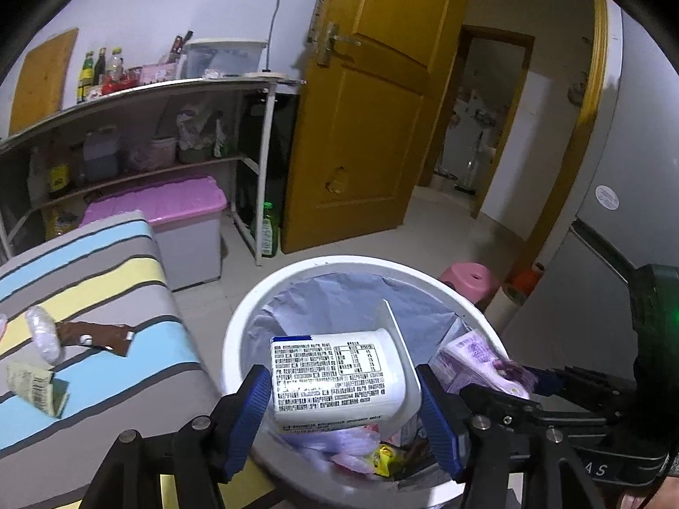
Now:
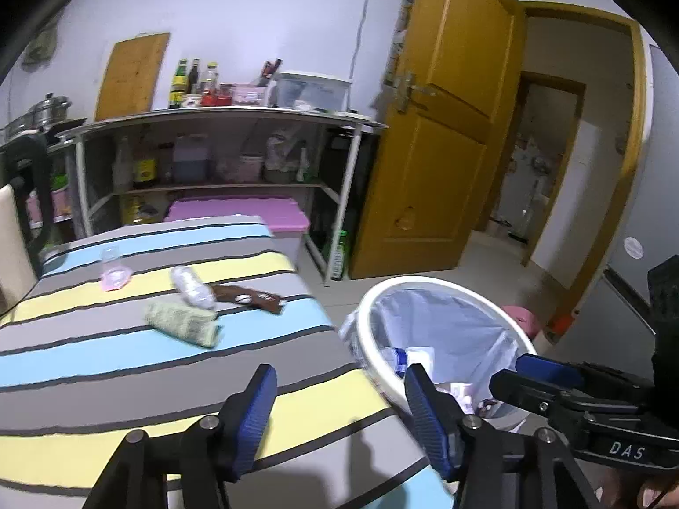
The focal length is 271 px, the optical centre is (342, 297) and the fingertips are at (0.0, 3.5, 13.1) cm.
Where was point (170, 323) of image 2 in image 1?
[21, 390]
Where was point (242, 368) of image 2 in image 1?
[85, 443]
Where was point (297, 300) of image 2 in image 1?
[150, 328]
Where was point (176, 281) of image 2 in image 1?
[30, 327]
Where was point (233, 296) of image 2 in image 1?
[78, 337]
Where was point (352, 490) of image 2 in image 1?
out of view
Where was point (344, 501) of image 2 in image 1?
out of view
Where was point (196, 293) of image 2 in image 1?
[41, 342]
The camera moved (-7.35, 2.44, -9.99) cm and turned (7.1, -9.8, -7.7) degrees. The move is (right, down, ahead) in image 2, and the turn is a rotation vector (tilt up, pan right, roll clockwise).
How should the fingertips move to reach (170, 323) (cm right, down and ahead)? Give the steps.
Same point in image 1: (21, 390)
Lens distortion: too large to triangulate
Depth ≈ 20.6 cm
Right of the camera ≈ -15.3 cm
Down from the camera ≈ 2.3 cm
From the fingertips = (right, down, depth) - fingertips = (-15.3, 2.3, 20.6) - (0.0, 3.5, 13.1) = (-15.3, -1.2, 7.5) cm
Between the fingers? no
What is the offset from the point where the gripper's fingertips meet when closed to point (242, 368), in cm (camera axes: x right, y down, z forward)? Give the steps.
Same point in image 1: (85, 443)
Lens distortion: too large to triangulate
Depth ≈ 20.9 cm
Right of the camera ≈ -8.3 cm
Down from the camera ≈ 5.8 cm
From the fingertips = (right, down, depth) - fingertips = (-8.3, 5.8, 20.9) - (0.0, 3.5, 13.1) = (-8.3, 2.3, 7.8) cm
Between the fingers? no
